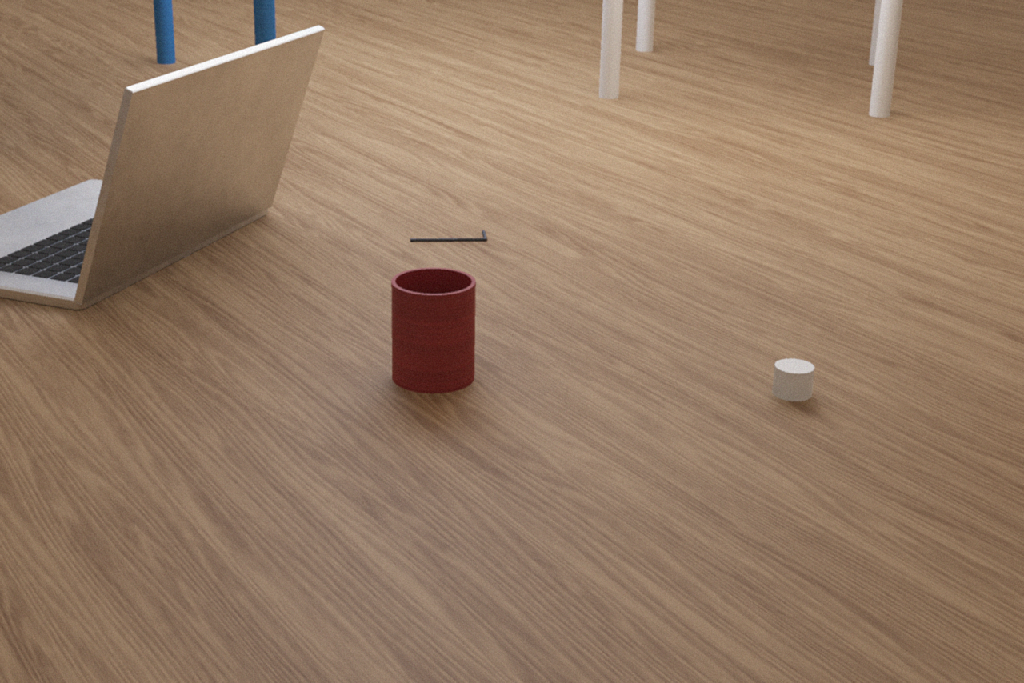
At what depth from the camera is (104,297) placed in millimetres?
1340

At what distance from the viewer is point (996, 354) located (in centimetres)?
126.6

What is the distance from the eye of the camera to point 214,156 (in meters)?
1.41

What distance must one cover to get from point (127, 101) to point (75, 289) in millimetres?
198

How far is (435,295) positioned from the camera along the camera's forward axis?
1.14 meters

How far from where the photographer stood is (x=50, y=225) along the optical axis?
4.940 feet

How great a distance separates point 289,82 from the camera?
148.8cm

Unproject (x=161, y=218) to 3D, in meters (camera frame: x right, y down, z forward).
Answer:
(-0.318, -0.111, 1.371)

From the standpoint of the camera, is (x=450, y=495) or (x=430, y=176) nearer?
(x=450, y=495)

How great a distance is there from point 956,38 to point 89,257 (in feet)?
6.14

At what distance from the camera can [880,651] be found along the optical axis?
84.2 centimetres

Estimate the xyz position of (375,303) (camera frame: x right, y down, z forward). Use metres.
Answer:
(-0.122, -0.034, 1.349)

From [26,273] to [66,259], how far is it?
0.05 meters

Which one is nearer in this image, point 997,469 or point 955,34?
point 997,469

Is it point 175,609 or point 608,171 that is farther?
point 608,171

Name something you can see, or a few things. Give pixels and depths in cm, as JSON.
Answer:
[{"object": "hex key", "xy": [451, 239], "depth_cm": 152.1}, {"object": "cap", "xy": [793, 380], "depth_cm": 115.9}]

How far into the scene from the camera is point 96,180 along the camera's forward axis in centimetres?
166.2

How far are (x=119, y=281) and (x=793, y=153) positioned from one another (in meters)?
0.90
